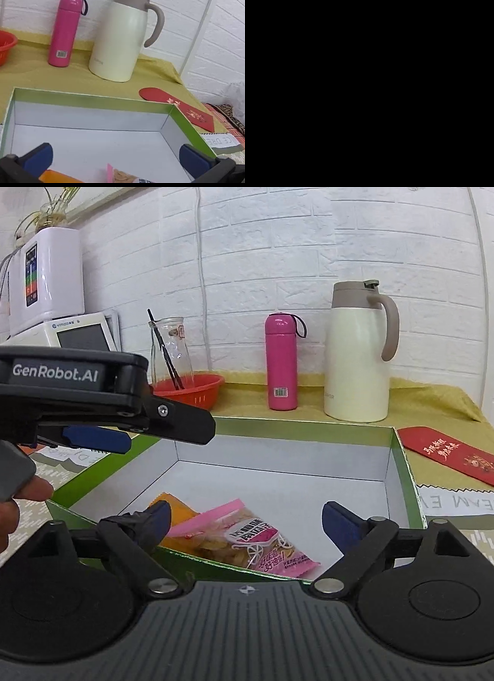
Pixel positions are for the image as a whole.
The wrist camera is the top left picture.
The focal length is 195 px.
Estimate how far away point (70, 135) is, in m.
0.299
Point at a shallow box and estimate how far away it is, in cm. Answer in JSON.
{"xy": [91, 100], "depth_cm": 29.4}
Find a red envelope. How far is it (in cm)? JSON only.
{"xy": [194, 113], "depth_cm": 51.3}
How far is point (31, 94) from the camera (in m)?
0.258
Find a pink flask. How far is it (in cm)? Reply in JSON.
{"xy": [65, 30], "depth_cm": 47.0}
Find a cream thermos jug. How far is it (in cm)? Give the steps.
Position in the image: (125, 34)
Opposite edges: (101, 22), (148, 47)
Apparent span = √((148 − 101)² + (47 − 22)²) = 53 px
Actual span ≈ 14.3 cm
Depth = focal length × actual span ÷ apparent span = 195 × 14.3 ÷ 53 = 52.6 cm
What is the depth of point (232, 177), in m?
0.079
